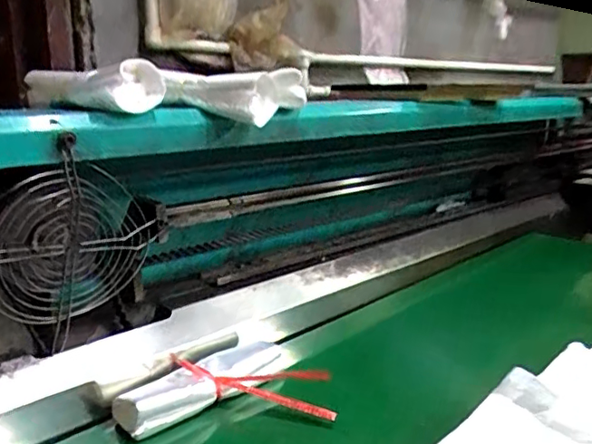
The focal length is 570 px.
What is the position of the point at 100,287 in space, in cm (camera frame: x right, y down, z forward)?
(-21.9, 7.4, 64.5)

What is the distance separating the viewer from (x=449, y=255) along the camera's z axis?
1.093m

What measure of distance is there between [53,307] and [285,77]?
1.189 feet

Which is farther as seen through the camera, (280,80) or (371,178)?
(371,178)

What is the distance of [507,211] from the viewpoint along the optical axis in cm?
124.9

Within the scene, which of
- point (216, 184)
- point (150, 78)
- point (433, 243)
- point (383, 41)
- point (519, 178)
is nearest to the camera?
point (150, 78)

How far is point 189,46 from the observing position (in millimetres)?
1434

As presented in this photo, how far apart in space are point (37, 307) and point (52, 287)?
2.3 cm

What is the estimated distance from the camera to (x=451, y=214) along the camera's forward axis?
117.8cm

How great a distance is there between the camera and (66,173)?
0.547 metres

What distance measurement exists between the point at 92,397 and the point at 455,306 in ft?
2.173

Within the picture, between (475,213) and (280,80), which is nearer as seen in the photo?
(280,80)

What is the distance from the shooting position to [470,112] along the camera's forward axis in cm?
105.7

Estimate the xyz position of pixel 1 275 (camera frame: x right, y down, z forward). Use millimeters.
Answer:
(-275, 50, 541)

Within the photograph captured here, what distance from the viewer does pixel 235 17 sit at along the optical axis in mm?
1613

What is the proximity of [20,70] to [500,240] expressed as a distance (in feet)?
4.007

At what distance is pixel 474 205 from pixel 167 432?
0.861m

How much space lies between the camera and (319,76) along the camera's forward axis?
1.786m

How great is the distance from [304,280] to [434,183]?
0.360m

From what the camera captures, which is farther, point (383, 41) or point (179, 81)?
point (383, 41)

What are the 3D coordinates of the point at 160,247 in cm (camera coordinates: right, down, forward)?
(-15.8, 3.0, 67.1)

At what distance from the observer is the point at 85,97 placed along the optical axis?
611 millimetres

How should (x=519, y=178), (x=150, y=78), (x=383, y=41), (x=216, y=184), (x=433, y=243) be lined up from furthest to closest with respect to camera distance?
(x=383, y=41) > (x=519, y=178) > (x=433, y=243) > (x=216, y=184) > (x=150, y=78)
